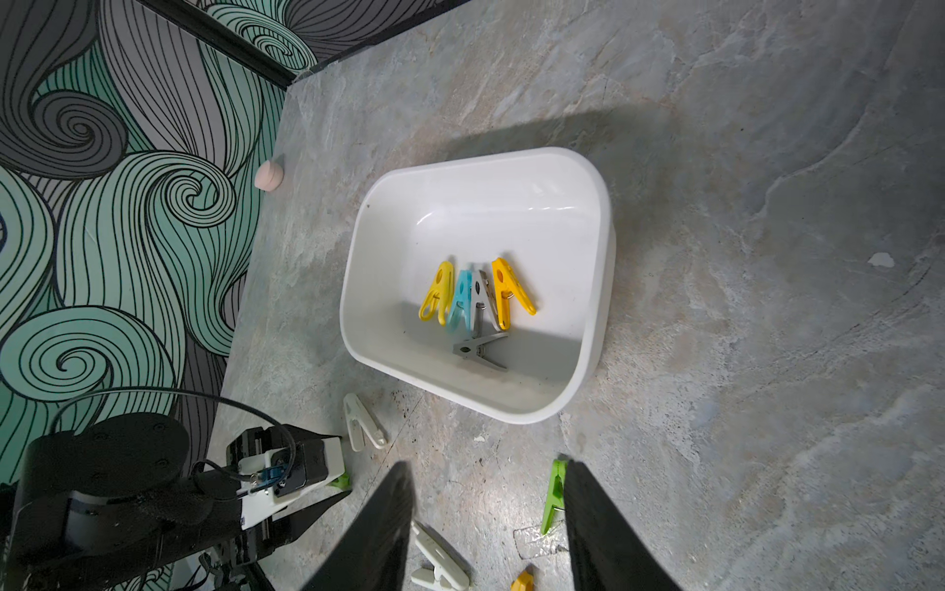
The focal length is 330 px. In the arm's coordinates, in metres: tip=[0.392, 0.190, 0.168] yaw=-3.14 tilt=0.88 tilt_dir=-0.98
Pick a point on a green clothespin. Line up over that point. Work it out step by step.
Green clothespin: at (552, 499)
Going straight down, the gripper lands at: (616, 422)
Error right in the image ≈ -0.045 m
Error up in the image ≈ -0.051 m
Image right, in the arm's axes = (cos(yaw), sin(yaw)) = (cos(-3.14), sin(-3.14)) = (-1.000, -0.002)
Image up, in the arm's axes = (-sin(yaw), cos(yaw)) = (0.002, -1.000)
Move = error right * image right + error up * image up = -0.045 * (-1.000, -0.002) + (-0.051) * (0.002, -1.000) = (0.045, 0.051) m
New position = tip + move = (0.392, 0.190) + (0.045, 0.051) = (0.437, 0.241) m
Distance to move = sqrt(0.045^2 + 0.051^2) = 0.068 m
Lined up to begin with (within 0.02 m)? 0.068 >= 0.02, so no
